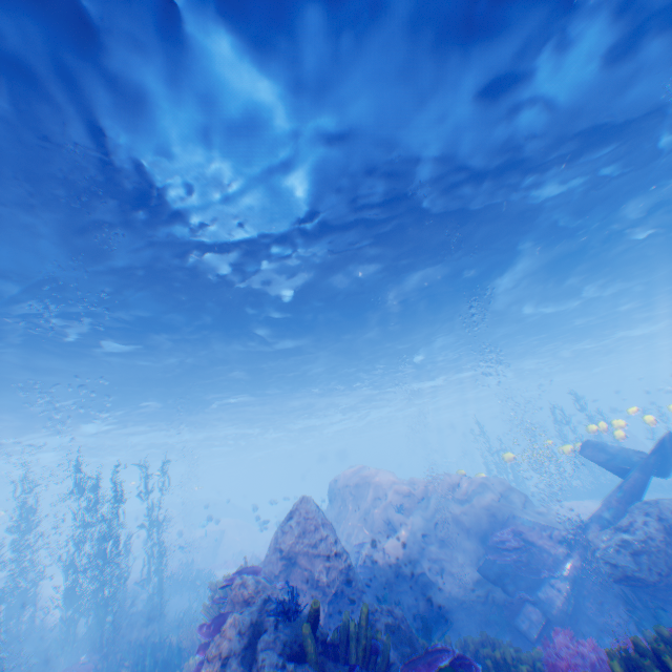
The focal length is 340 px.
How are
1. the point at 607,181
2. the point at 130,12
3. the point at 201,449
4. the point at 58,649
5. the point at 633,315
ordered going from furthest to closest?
the point at 201,449 > the point at 633,315 > the point at 58,649 > the point at 607,181 > the point at 130,12

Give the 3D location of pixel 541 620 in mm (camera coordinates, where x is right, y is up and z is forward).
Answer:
(5918, -8189, 9688)

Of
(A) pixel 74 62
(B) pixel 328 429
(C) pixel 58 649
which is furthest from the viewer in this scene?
(B) pixel 328 429

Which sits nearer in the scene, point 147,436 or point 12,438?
point 12,438

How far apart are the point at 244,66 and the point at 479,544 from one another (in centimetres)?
1701

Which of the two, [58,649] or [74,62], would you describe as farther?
[58,649]

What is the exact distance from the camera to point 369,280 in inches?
585

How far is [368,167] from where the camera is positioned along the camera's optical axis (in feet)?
30.7

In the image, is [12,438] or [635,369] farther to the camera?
[635,369]

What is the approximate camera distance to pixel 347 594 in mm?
10109

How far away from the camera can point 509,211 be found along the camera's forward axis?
40.5ft

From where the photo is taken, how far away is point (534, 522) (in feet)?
40.5

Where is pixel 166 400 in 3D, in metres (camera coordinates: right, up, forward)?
(-12.41, -4.73, 24.59)

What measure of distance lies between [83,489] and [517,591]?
1841 centimetres

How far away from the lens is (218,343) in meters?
17.7

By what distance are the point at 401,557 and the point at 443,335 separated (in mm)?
14372

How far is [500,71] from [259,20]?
5387mm

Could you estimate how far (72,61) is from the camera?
6.03 meters

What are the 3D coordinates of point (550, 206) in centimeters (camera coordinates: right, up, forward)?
(801, 484, 1253)

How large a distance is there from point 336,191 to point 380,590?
14705 millimetres

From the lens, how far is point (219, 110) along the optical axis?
7.26 metres

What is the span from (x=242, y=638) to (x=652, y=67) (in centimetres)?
1508

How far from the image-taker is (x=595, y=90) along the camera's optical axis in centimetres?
856
